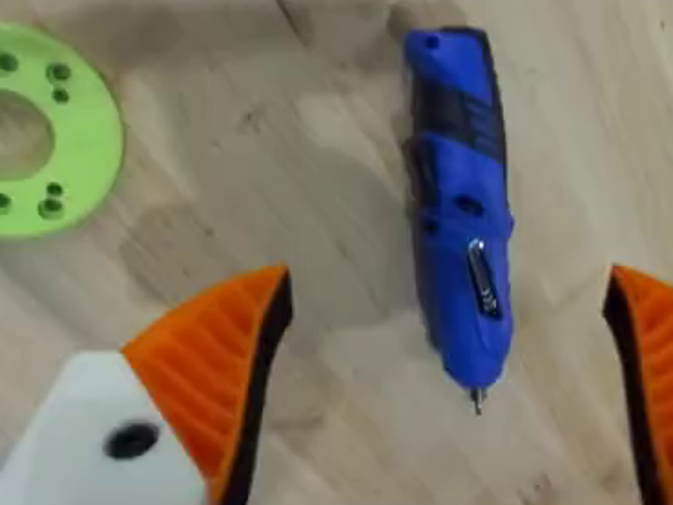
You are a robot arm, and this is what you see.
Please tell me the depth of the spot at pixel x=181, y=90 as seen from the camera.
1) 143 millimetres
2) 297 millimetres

2

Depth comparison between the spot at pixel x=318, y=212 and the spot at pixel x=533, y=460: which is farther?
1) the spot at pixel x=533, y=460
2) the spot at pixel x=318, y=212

1

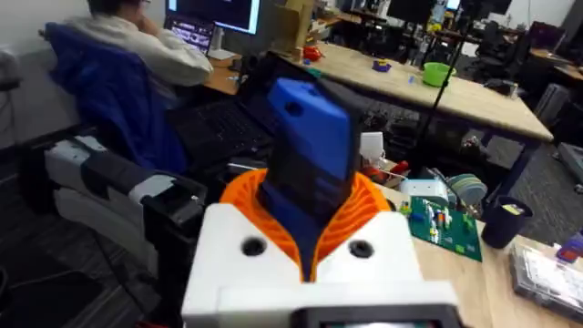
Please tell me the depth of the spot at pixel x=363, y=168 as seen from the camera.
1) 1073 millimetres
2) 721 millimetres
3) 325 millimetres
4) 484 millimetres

1

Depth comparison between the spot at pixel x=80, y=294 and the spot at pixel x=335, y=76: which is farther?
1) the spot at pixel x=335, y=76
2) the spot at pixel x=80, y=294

1

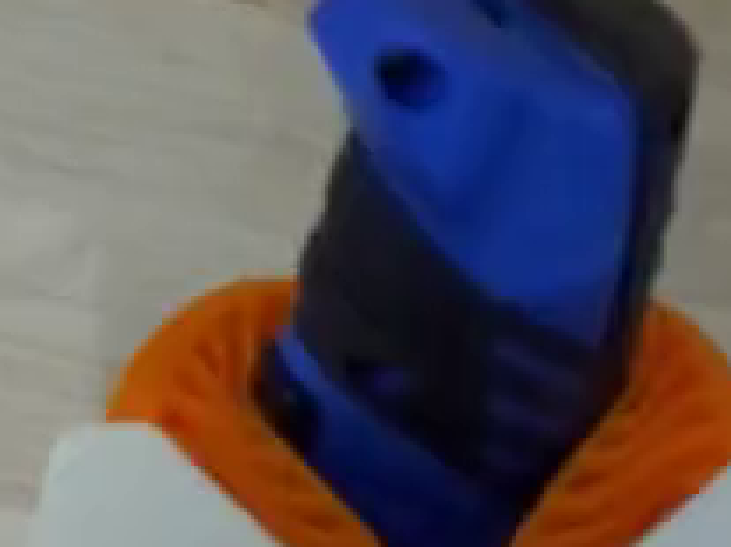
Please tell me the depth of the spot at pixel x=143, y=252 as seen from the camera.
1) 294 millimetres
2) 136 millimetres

1

